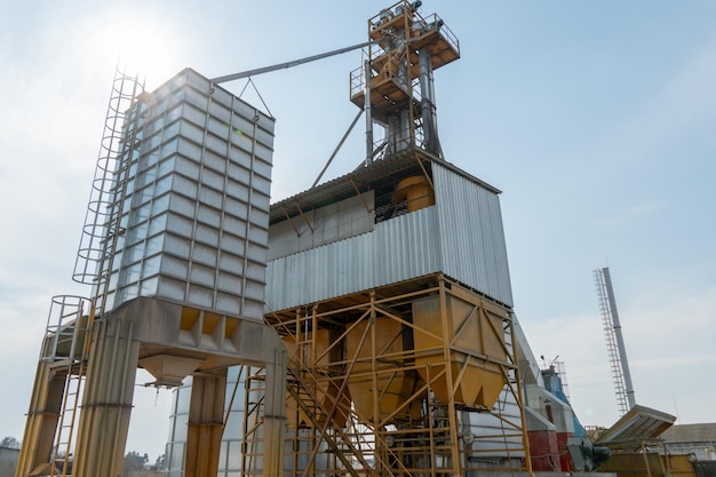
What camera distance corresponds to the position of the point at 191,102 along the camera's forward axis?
14797 millimetres

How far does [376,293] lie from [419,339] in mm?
2451

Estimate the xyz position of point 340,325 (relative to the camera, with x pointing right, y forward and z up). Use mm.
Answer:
(-754, 22562, -3697)

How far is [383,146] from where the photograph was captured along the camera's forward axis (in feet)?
93.4

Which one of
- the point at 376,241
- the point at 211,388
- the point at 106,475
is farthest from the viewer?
the point at 376,241

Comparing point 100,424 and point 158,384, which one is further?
point 158,384

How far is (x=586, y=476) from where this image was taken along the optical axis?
73.6 ft

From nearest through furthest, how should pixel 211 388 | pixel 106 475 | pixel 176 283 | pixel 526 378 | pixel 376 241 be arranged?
pixel 106 475, pixel 176 283, pixel 211 388, pixel 376 241, pixel 526 378

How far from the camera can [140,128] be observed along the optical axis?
50.2 feet

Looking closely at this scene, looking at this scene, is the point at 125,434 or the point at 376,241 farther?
the point at 376,241

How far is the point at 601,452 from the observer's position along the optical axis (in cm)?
2834

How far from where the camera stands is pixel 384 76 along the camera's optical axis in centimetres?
2820

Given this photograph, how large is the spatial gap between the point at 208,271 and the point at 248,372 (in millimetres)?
7708

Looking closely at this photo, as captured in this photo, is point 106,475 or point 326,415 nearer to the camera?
point 106,475

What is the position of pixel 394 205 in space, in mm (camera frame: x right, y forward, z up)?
(1451, 21359, 1336)

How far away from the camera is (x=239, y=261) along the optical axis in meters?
14.7

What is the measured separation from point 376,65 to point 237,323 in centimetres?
2055

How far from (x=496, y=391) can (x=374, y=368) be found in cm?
490

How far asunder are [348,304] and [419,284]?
10.9 feet

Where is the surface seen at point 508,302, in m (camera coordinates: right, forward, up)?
(6.11, 21.56, -2.60)

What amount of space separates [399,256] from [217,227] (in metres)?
7.05

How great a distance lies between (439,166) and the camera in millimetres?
19844

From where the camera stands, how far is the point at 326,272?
68.6ft
